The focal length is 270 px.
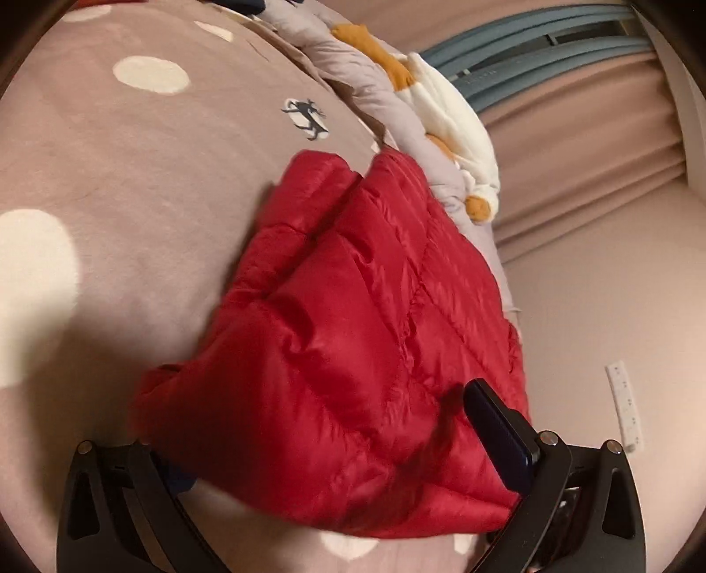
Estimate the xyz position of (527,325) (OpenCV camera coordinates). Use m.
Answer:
(0.832, 0.111, 1.102)

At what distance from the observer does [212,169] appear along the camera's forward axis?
120 millimetres

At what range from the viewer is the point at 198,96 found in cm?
12.4

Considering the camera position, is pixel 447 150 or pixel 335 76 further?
pixel 447 150

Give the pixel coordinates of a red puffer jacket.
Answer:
(344, 344)

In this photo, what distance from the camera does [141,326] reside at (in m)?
0.072

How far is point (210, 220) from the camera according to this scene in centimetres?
11.0

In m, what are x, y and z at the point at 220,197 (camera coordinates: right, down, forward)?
(-0.067, -0.053, 0.119)

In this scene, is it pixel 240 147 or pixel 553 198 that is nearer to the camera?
pixel 240 147

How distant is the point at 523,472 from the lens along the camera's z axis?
0.058 m

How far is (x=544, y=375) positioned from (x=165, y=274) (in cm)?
124.1

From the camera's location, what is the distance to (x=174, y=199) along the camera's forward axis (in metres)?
0.096

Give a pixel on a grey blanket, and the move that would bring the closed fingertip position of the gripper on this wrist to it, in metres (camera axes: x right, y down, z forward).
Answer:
(353, 71), offset (0.002, -0.424, 0.205)

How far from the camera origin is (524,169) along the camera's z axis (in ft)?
3.334

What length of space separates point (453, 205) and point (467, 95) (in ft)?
2.761

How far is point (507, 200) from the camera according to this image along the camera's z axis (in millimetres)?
1157

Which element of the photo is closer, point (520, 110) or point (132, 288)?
point (132, 288)

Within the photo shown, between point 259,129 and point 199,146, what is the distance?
6.9cm

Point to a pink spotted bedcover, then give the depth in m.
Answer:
(132, 198), 0.078 m

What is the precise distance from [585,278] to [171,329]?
1515 millimetres
